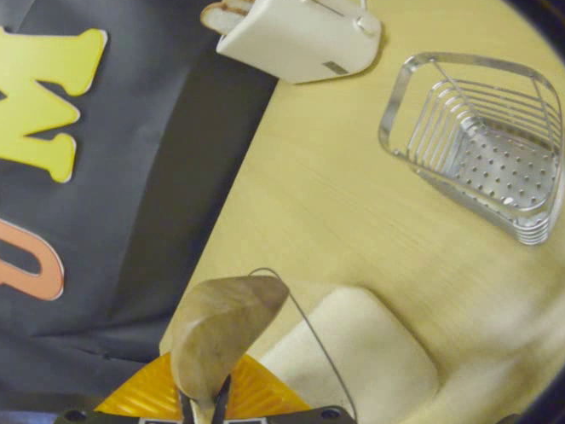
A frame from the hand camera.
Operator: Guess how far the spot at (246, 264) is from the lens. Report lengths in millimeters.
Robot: Looks like 457 mm.
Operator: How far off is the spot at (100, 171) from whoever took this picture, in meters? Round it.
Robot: The camera is 0.46 m from the spot at (100, 171).
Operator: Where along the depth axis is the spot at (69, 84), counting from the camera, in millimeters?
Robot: It's 346 mm away.
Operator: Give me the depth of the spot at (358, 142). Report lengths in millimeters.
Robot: It's roughly 338 mm from the lens.
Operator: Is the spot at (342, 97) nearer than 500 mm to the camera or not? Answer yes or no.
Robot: yes
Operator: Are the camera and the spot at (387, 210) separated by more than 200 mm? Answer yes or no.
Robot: yes
